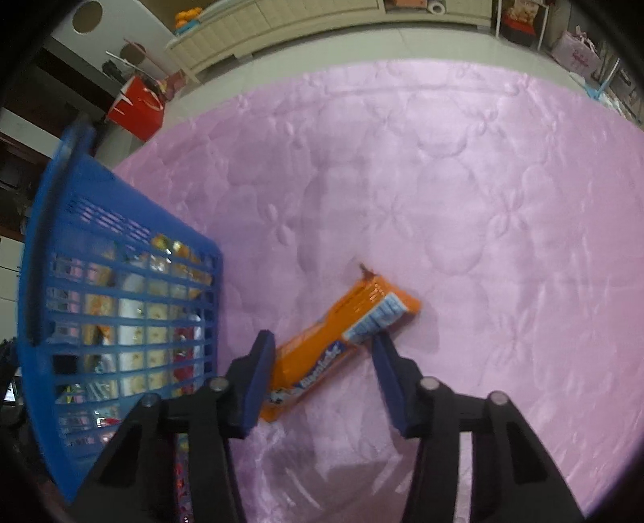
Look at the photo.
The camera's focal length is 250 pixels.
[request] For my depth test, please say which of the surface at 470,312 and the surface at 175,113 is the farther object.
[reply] The surface at 175,113.
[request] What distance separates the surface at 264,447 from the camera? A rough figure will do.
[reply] 128 mm.
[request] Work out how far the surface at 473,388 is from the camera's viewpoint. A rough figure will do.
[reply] 103 mm.
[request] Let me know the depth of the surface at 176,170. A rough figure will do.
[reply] 200 mm.
